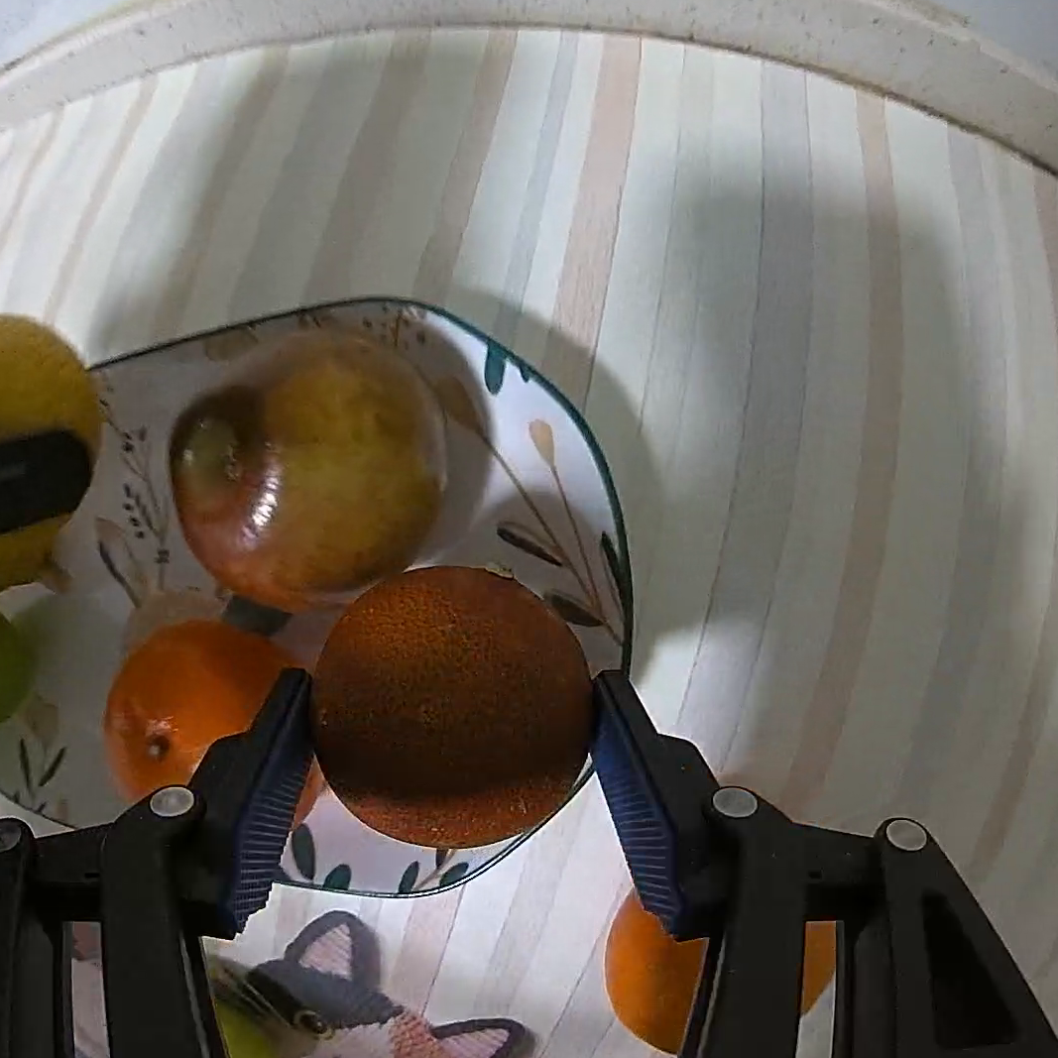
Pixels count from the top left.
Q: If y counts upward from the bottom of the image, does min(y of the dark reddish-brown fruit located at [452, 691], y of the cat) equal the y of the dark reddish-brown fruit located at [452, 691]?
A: no
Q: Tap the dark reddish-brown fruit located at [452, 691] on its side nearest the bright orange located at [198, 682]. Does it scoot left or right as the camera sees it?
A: right
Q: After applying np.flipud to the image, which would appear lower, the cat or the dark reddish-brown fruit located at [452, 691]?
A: the dark reddish-brown fruit
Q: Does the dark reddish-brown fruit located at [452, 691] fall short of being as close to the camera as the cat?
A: no
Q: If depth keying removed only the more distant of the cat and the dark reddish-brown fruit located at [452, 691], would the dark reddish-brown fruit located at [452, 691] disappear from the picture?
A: no
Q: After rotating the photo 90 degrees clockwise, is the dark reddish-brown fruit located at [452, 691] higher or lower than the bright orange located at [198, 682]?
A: lower
